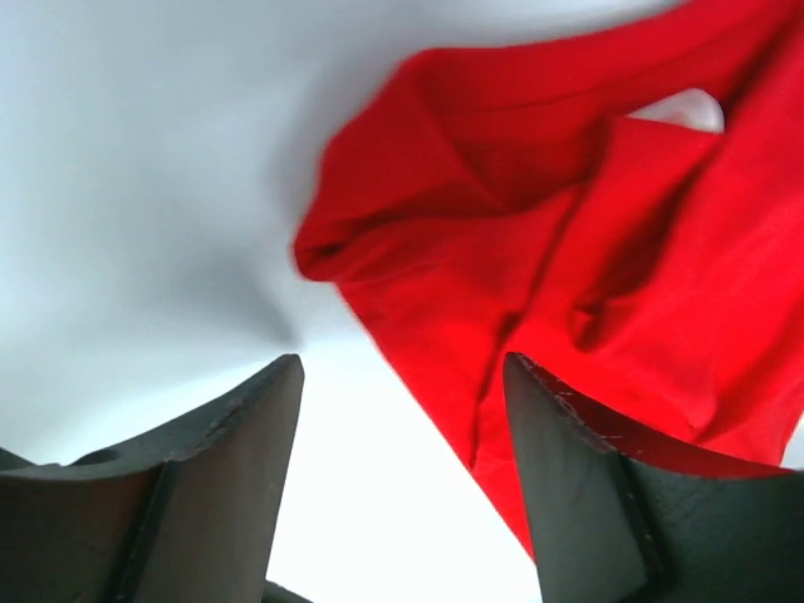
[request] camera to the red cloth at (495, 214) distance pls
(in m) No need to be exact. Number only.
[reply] 0.14
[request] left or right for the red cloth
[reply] right
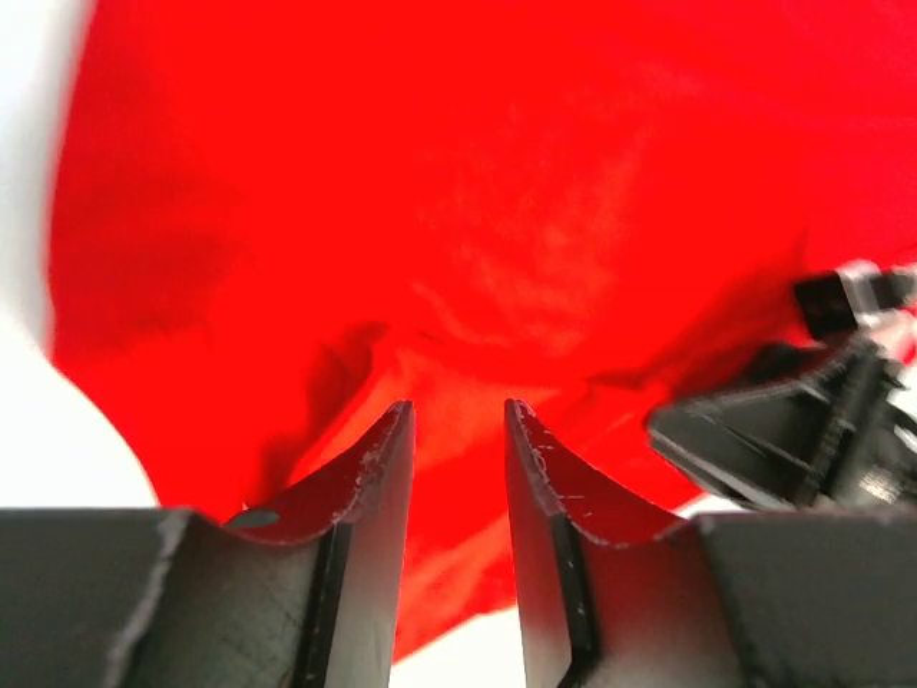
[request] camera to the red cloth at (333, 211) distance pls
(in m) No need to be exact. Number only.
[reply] 0.17
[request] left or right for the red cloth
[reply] left
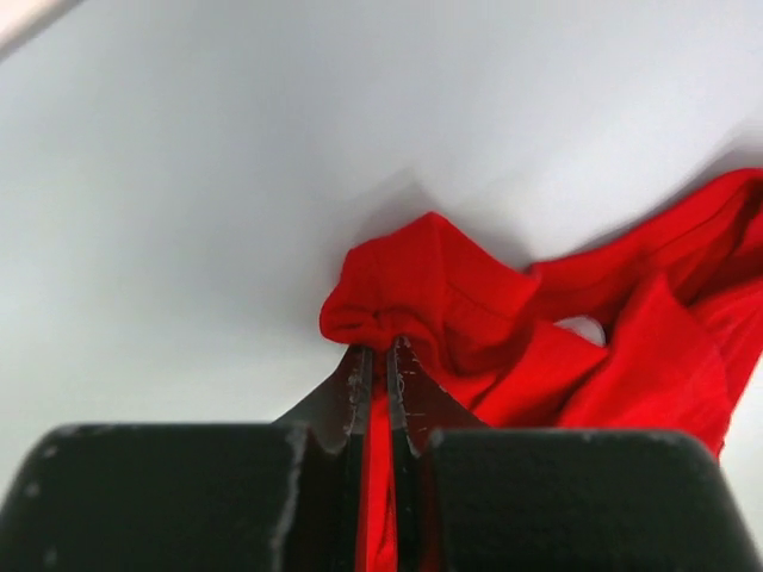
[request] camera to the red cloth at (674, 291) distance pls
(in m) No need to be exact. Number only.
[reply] 0.18
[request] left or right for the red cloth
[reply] right
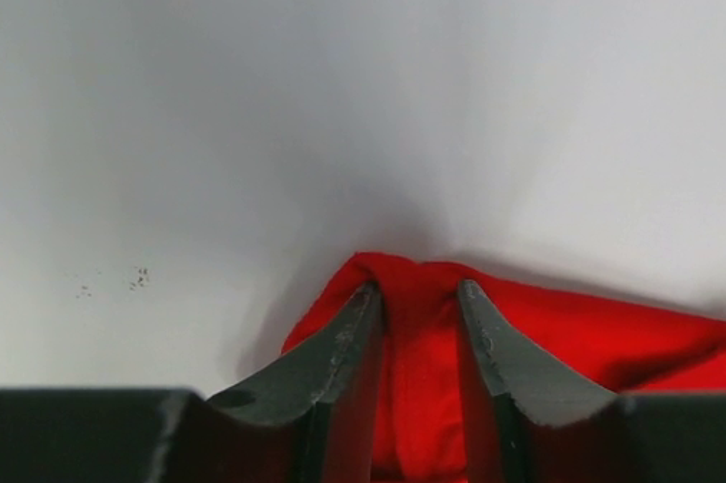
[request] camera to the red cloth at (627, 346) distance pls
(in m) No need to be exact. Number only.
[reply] 0.17
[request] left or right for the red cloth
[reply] right
